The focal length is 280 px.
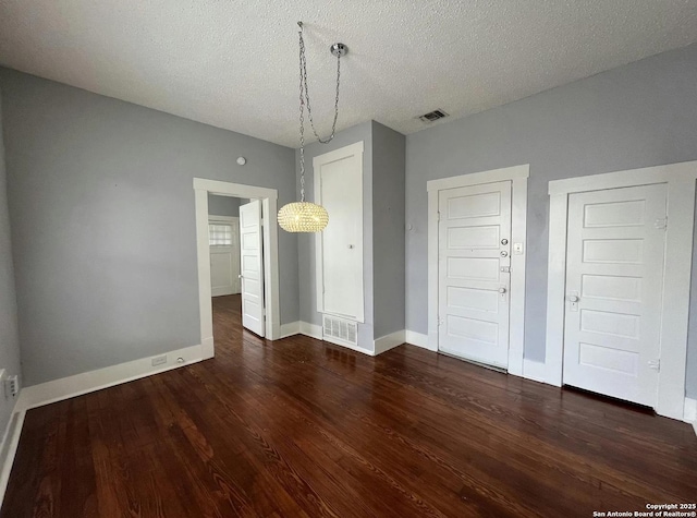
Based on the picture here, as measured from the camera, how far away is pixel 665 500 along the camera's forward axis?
148 cm

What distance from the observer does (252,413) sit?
2.26 metres

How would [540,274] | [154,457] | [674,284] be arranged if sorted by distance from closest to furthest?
[154,457], [674,284], [540,274]

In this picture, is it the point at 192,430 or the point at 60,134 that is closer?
the point at 192,430

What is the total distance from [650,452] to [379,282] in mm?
2496

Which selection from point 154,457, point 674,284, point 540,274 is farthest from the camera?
point 540,274

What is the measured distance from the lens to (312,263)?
13.7 feet

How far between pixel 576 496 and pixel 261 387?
2.40 metres

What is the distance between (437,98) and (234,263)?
707 centimetres

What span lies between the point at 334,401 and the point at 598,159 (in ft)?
10.4

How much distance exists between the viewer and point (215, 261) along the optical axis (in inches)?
305

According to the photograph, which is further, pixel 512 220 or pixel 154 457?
pixel 512 220

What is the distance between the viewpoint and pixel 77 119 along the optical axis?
2.55 meters

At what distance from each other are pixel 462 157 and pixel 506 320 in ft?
6.28

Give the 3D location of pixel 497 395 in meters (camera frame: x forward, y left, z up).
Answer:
(2.53, -1.36, -1.25)

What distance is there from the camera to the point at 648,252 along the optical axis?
2244 millimetres

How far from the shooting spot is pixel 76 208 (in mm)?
2551

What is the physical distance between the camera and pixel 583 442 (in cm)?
192

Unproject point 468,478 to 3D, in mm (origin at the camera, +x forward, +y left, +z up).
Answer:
(1622, -707, -1286)

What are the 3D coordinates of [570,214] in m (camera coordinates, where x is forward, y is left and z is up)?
(2.60, -2.08, 0.42)

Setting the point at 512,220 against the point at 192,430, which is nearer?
the point at 192,430

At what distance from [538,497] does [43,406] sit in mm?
3759

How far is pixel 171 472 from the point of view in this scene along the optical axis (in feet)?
5.51
